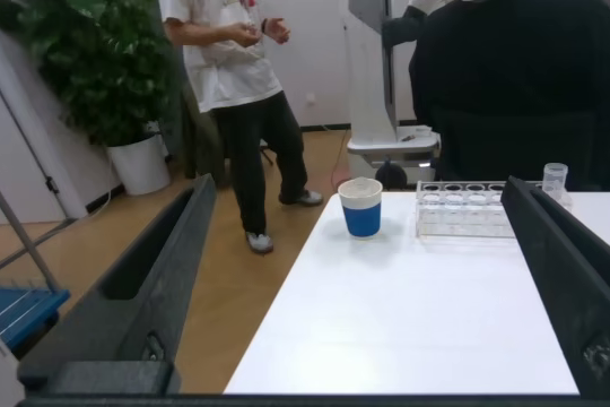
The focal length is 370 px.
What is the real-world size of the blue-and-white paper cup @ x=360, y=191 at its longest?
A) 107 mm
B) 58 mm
A
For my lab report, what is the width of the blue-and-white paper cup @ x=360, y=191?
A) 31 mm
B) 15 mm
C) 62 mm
C
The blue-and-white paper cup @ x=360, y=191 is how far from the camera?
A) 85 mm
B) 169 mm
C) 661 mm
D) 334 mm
C
